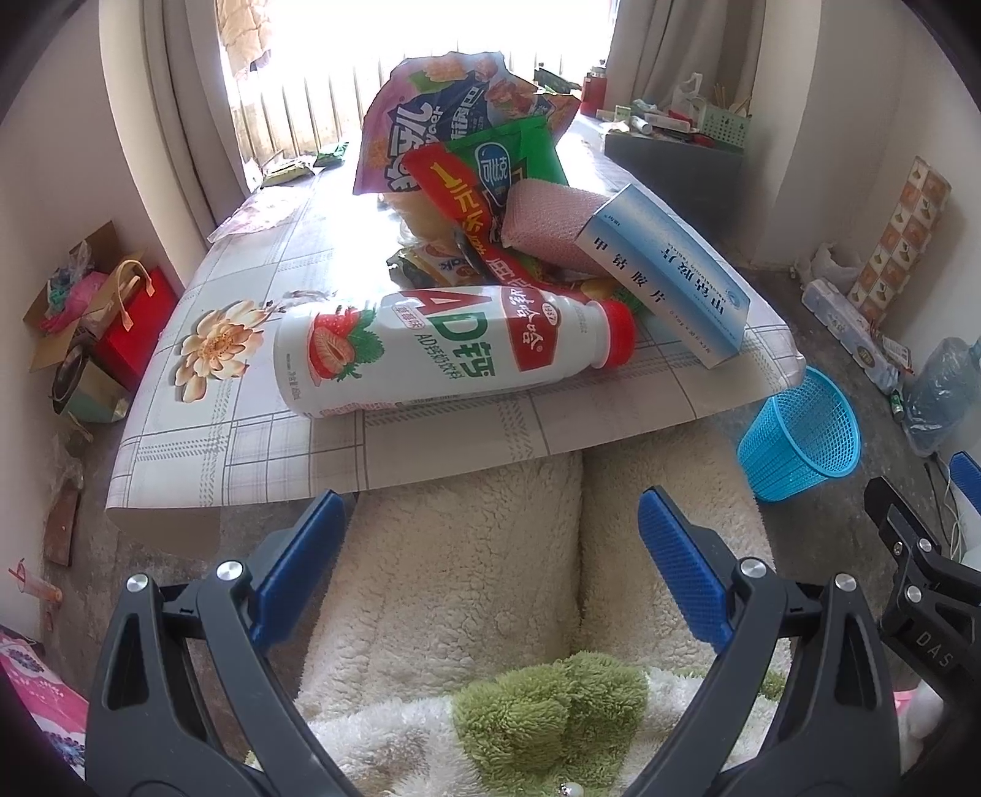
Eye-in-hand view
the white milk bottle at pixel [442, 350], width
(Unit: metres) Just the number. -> 0.059
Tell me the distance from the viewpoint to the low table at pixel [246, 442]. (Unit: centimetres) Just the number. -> 20.6
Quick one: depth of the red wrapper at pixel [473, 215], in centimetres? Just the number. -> 23.8
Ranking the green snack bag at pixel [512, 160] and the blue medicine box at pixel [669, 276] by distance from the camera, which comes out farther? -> green snack bag
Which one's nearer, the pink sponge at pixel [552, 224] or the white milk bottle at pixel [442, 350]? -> white milk bottle
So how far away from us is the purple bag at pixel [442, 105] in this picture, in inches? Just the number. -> 8.6
